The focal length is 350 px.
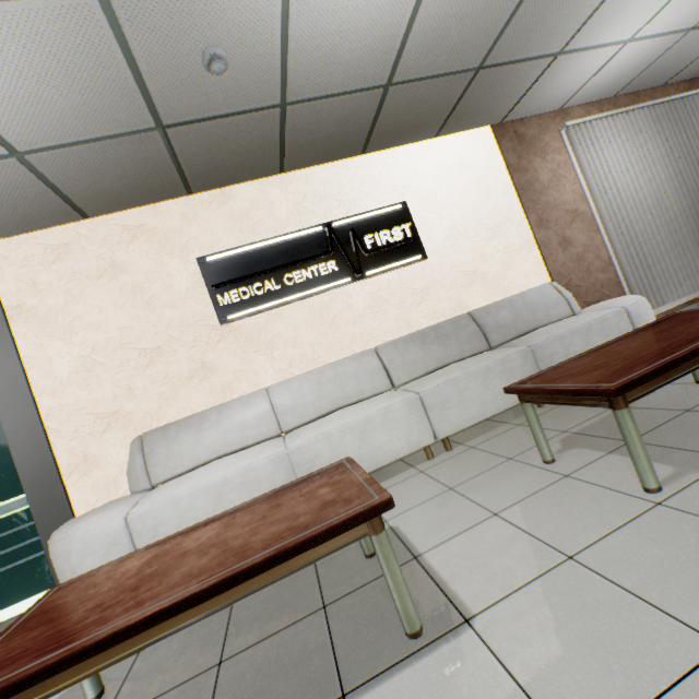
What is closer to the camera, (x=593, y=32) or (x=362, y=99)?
(x=362, y=99)

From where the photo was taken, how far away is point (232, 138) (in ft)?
10.2

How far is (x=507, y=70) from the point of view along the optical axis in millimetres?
3605

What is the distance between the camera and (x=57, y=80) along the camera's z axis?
213 centimetres

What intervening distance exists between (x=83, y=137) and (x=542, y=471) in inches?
155

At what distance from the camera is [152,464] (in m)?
3.12

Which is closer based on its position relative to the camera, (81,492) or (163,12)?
(163,12)

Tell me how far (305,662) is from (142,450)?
2.49 metres

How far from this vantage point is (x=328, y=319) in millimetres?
3883

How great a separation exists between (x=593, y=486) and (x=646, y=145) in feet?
18.5

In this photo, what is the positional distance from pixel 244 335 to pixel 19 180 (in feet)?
6.93

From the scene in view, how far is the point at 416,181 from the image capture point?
14.1ft

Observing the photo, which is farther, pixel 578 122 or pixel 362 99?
pixel 578 122

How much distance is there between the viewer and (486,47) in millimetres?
3182

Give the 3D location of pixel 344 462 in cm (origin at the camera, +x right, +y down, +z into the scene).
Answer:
(-3, 64, 197)

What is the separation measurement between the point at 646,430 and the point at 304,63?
349 cm

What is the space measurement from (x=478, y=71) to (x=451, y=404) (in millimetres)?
3291

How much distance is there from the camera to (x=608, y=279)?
15.5 ft

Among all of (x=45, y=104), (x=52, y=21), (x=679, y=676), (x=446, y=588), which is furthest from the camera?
(x=45, y=104)

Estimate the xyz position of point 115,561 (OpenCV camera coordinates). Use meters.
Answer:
(-1.17, 1.06, 1.74)

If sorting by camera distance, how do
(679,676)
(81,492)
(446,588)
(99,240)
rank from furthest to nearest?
(99,240), (81,492), (446,588), (679,676)

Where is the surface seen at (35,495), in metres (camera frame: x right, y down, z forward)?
(-2.82, 1.31, 3.14)

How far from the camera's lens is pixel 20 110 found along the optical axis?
2229 mm
